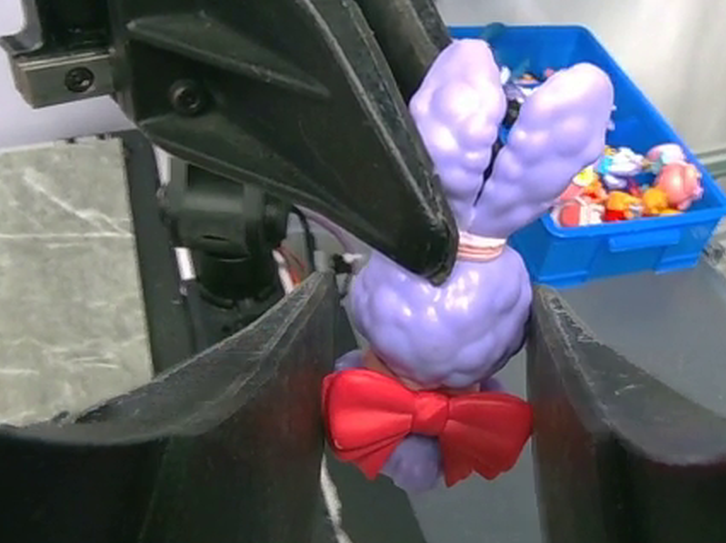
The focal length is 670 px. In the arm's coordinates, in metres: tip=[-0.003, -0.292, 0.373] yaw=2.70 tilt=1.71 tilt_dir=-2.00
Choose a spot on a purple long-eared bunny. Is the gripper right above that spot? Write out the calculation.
Purple long-eared bunny: pixel (451, 333)
Spot straight below the gripper: (435, 297)
Gap right in the picture ≈ 0.002 m
Gap up in the picture ≈ -0.023 m
Picture right, in the arm's axes = (cos(yaw), sin(yaw)) = (cos(2.70), sin(2.70)) = (-0.904, 0.427)
Picture up, in the arm's axes = (-sin(yaw), cos(yaw)) = (-0.427, -0.904)
Move = gap right × picture right + gap up × picture up = 0.002 × (-0.904, 0.427) + (-0.023) × (-0.427, -0.904) = (0.008, 0.022) m
New position = tip + move = (-0.003, -0.292) + (0.008, 0.022) = (0.005, -0.270) m
Distance to move = √(0.008² + 0.022²) = 0.023 m
Lined up (within 0.02 m)? 0.023 ≥ 0.02, so no
